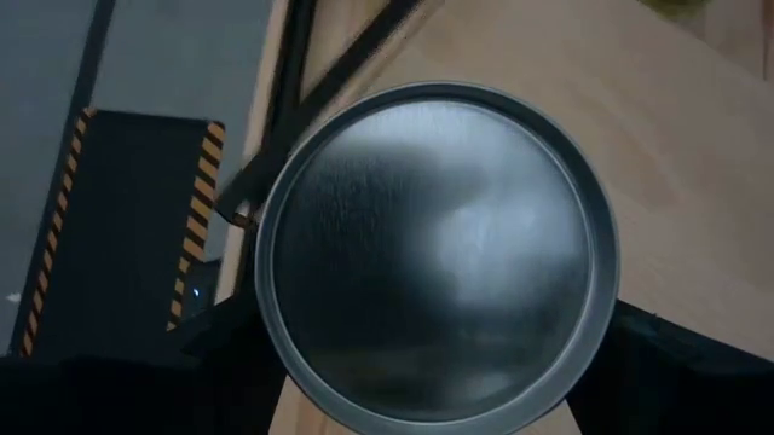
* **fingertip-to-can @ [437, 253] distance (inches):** 1.5
